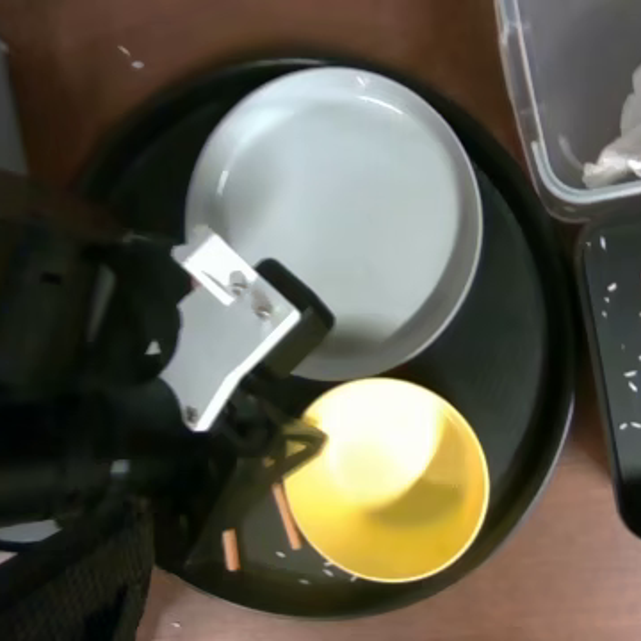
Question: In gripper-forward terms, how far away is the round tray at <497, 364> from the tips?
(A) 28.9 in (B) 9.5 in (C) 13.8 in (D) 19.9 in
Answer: (B) 9.5 in

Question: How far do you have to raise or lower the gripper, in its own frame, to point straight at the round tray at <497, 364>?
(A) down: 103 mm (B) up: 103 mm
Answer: (A) down: 103 mm

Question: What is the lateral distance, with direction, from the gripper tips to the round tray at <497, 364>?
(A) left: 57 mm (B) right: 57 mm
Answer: (B) right: 57 mm

